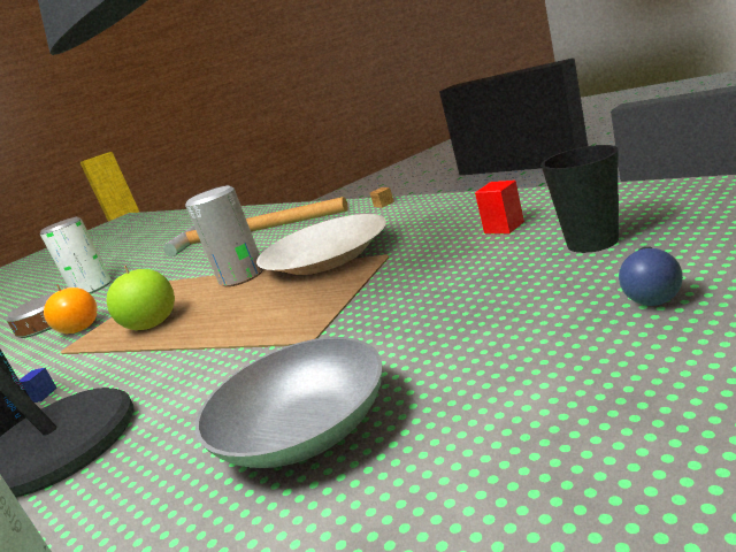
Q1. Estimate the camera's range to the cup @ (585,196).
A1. 518 mm, roughly.

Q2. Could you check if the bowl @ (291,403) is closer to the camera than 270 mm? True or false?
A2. False

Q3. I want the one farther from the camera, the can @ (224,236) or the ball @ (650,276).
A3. The can, by depth.

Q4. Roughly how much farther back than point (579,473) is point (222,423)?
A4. 115 mm.

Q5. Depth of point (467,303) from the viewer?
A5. 525 mm, roughly.

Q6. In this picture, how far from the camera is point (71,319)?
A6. Estimated at 759 mm.

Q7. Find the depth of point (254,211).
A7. Around 1197 mm.

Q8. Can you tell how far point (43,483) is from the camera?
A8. 440 mm or so.

